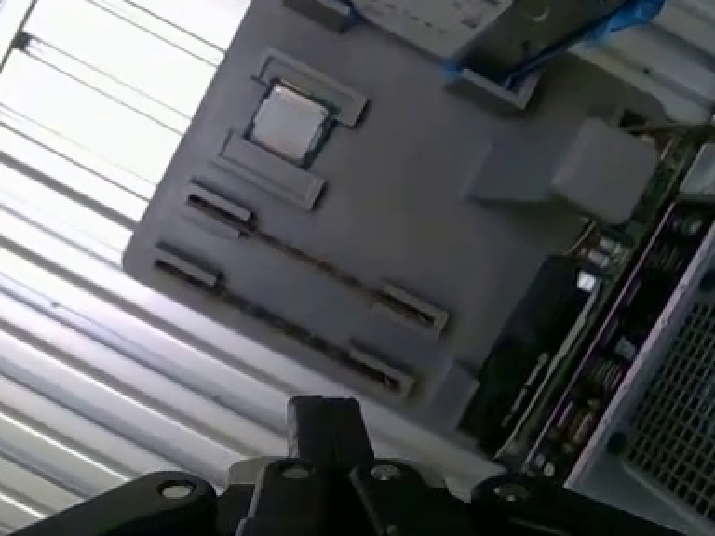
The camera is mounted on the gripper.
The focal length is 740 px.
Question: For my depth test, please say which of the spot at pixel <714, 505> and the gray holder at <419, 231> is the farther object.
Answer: gray holder at <419, 231>

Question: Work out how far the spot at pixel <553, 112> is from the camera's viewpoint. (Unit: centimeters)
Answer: 38.7

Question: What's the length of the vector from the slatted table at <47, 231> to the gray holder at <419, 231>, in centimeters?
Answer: 19.4

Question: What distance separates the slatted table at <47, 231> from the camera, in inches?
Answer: 14.6

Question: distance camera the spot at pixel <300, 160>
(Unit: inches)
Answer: 14.6

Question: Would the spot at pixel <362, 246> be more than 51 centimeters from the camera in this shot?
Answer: no

